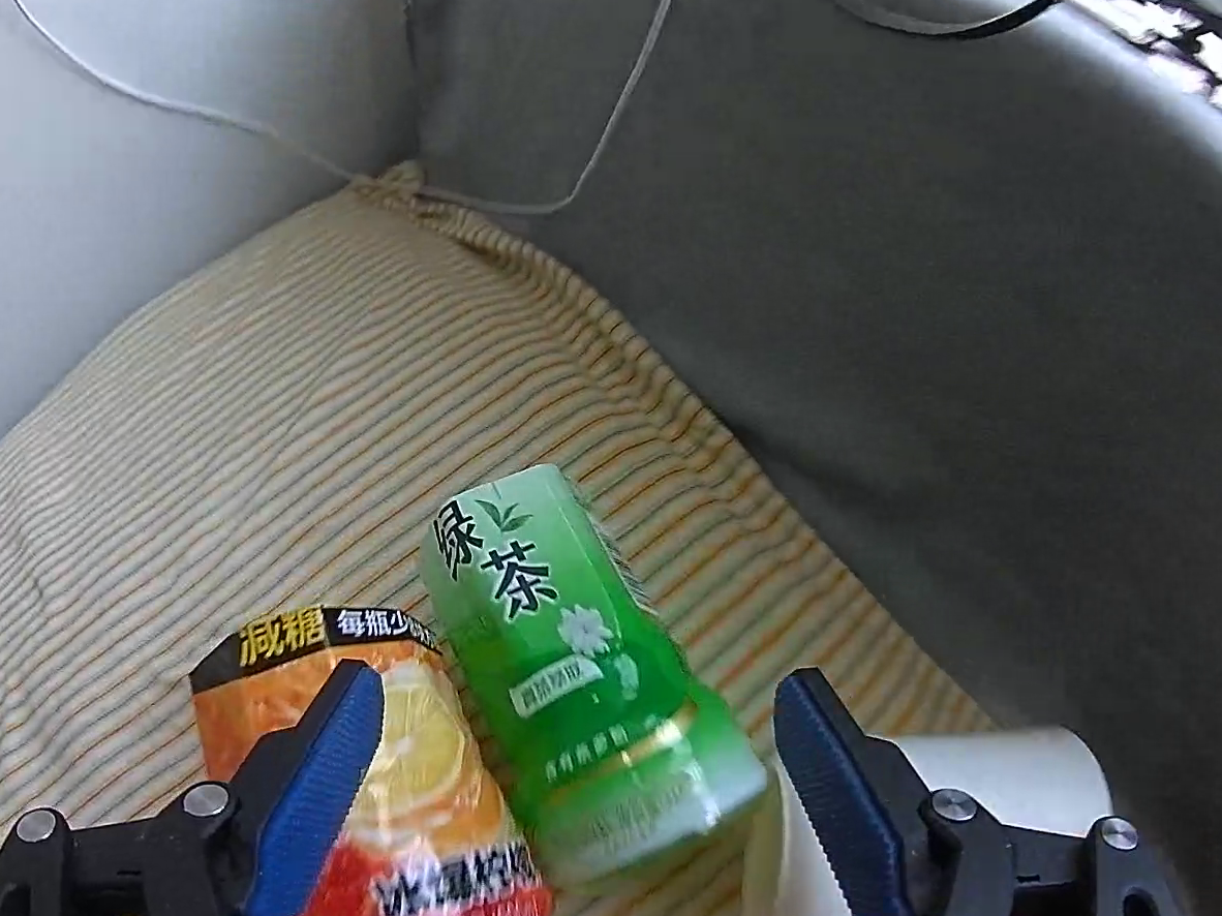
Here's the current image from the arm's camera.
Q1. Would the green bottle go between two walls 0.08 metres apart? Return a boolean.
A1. True

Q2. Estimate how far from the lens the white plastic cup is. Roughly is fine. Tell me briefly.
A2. I'd say 0.12 metres.

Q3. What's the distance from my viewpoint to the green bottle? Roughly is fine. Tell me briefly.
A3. 0.14 metres.

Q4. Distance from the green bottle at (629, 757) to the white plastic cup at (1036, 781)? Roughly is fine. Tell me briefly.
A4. Approximately 0.11 metres.

